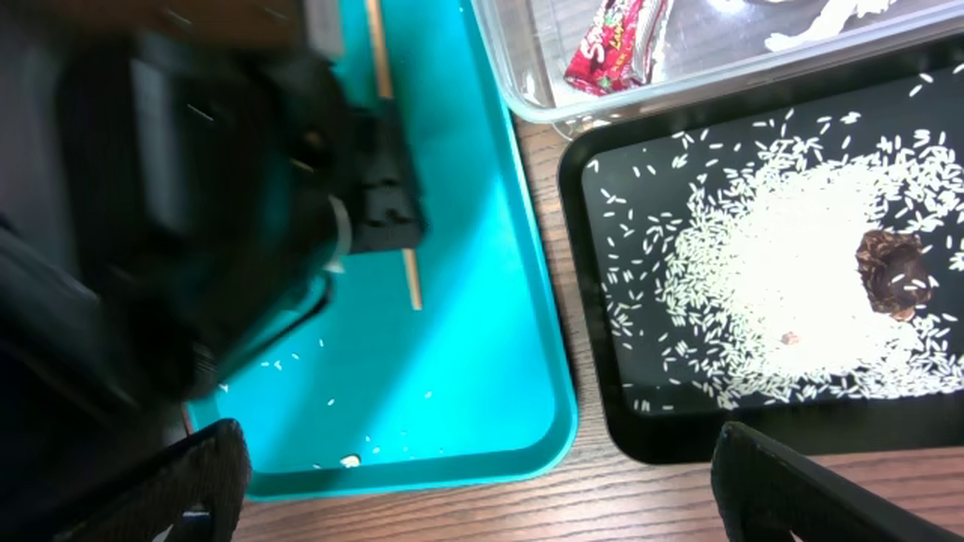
The left/right gap between the gripper fingers and the teal tray at (497, 347) measures 12 mm to the right.
In the gripper's frame, the red wrapper at (618, 36) sits relative to its pointing line, up or down, at 76 mm up.
The forward offset of the red wrapper at (618, 36) from the gripper's fingertips along the approach axis is 217 mm.
